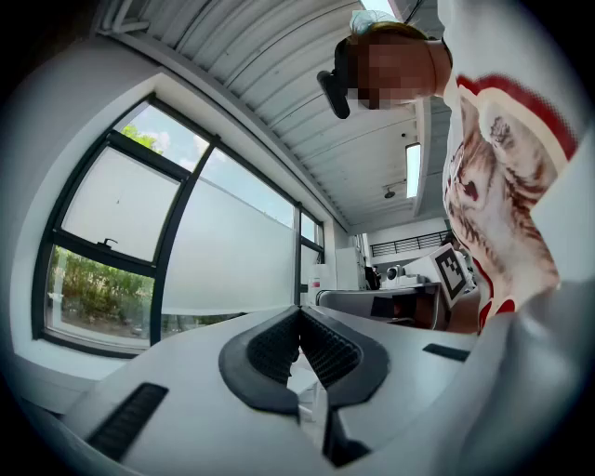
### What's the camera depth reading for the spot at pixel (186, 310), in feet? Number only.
2.9

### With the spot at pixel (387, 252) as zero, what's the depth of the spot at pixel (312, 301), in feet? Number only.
-14.2

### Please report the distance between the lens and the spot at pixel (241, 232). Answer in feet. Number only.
5.0

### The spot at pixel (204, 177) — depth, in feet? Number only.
4.1

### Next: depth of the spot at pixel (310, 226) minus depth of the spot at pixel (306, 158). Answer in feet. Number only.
3.1

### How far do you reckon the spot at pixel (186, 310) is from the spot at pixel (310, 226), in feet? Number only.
8.3

